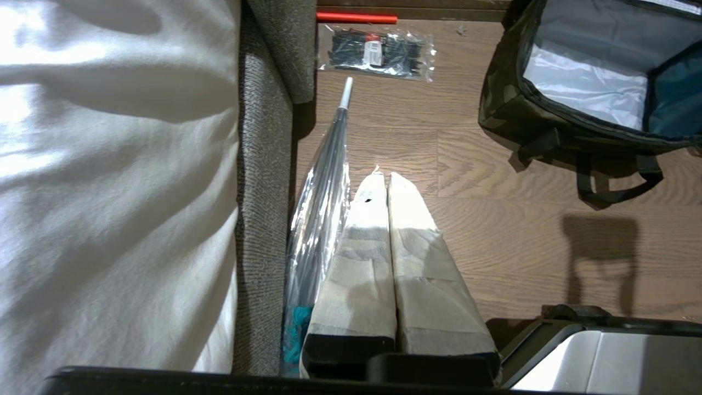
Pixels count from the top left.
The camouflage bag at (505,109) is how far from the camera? 23.8 inches
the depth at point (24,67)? 5.2 inches
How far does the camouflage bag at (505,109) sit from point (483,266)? 11.0 inches
